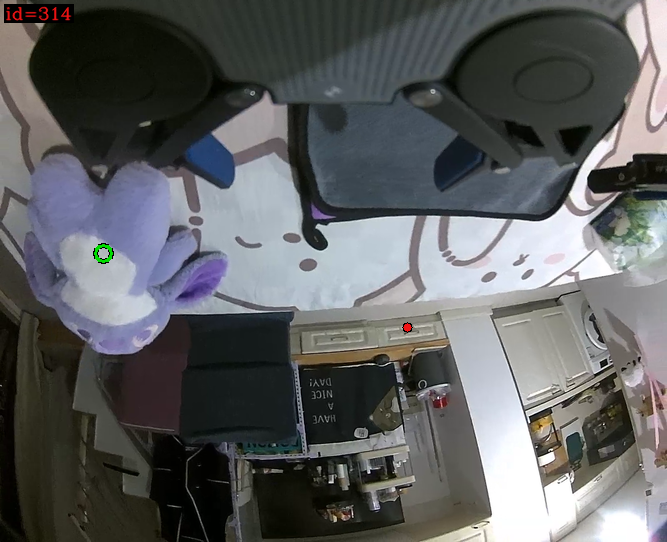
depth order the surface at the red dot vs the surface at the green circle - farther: surface at the red dot
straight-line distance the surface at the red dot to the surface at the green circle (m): 1.99
